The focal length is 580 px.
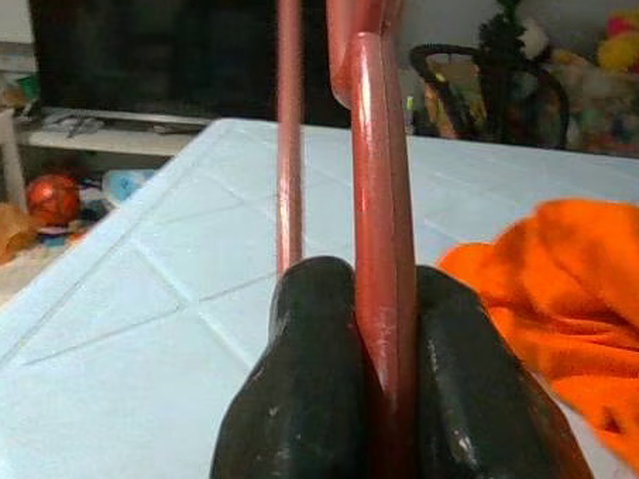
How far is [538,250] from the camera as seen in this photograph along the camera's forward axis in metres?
0.303

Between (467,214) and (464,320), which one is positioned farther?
(467,214)

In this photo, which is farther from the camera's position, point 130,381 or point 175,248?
point 175,248

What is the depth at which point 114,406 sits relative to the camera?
0.831ft

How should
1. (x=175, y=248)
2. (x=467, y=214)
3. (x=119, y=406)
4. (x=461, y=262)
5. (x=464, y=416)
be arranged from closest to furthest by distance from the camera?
(x=464, y=416)
(x=119, y=406)
(x=461, y=262)
(x=175, y=248)
(x=467, y=214)

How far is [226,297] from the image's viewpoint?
0.347 m

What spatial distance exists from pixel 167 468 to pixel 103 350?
8.9cm

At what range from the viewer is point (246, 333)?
1.028 feet

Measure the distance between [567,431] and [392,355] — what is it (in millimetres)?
21

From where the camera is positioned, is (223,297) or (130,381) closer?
(130,381)

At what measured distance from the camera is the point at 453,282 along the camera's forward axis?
8.1 centimetres

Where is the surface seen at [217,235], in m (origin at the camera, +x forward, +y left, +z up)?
(0.428, 0.075, 0.002)

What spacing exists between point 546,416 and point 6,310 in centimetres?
32.2

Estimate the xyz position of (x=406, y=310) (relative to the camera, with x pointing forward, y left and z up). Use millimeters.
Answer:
(72, -11, -9)

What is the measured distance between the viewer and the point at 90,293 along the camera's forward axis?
33.9cm

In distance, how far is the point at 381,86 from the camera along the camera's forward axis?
87 mm

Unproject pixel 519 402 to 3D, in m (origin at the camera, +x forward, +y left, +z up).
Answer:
(0.060, -0.022, -0.018)

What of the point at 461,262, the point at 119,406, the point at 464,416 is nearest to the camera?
the point at 464,416

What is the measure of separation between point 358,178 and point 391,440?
0.036m

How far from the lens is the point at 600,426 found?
0.822ft

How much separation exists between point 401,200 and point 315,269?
1.7cm

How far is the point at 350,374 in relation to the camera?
0.064 m

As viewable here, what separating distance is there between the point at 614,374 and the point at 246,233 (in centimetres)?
27.1
